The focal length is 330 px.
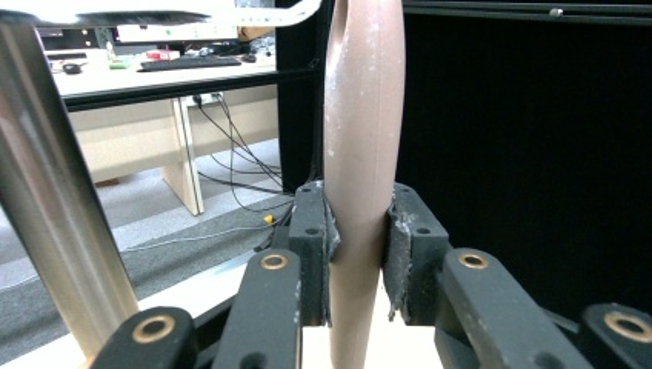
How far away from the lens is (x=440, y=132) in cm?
117.3

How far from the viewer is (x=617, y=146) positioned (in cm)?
82.1

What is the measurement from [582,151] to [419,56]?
1.876 feet

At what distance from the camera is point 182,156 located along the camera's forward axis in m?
1.804

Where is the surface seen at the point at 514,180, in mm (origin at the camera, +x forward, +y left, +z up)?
(1031, -591, 10)

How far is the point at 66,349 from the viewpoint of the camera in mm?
414

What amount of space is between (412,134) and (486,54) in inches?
14.60

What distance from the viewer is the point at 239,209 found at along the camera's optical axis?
2.078 m

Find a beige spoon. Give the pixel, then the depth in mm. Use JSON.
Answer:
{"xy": [362, 139], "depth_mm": 80}

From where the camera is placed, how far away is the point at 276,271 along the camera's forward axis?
0.219ft

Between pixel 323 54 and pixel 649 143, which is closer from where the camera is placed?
pixel 649 143

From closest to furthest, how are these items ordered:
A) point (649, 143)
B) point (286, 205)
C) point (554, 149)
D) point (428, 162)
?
point (649, 143), point (554, 149), point (428, 162), point (286, 205)

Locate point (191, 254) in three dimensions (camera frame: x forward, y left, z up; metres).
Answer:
(1.699, 0.680, -0.362)

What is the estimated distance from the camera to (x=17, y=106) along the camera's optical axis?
70 mm

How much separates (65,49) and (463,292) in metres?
2.607

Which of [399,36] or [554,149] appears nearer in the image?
[399,36]

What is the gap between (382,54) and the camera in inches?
2.90
